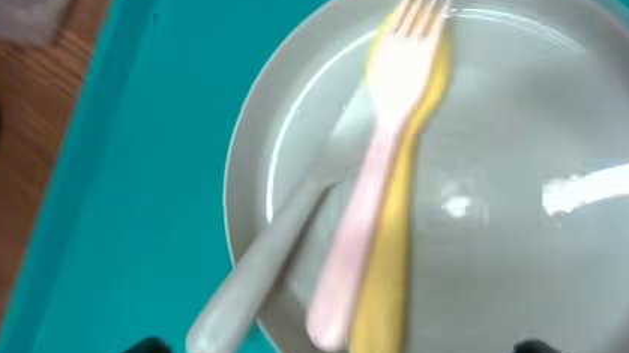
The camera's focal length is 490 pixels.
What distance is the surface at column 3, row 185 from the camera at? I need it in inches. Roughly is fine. ~12 inches
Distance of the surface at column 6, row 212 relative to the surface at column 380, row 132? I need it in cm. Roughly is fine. ~25 centimeters
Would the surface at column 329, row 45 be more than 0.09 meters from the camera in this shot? yes
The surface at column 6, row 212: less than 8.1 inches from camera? no
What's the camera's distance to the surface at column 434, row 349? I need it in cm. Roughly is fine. ~20 centimeters
